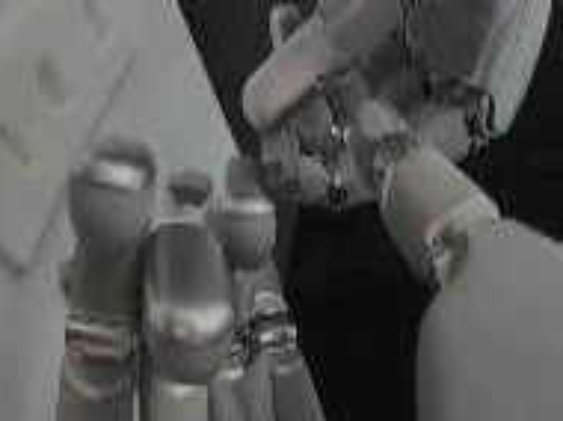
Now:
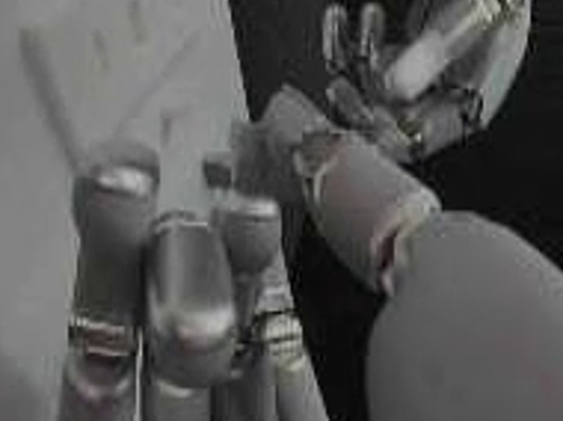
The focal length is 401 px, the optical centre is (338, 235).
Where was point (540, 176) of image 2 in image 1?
[556, 84]
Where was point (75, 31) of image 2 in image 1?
out of view
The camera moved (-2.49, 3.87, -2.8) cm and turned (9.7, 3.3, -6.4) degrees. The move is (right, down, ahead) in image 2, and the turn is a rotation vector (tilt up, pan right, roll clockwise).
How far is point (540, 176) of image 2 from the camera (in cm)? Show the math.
Match in image 1: (556, 84)
Lens distortion: too large to triangulate
Depth by eye ≈ 99.4 cm
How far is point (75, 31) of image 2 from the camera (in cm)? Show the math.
Match in image 1: out of view, so can't triangulate
Depth by eye ≈ 12.6 cm
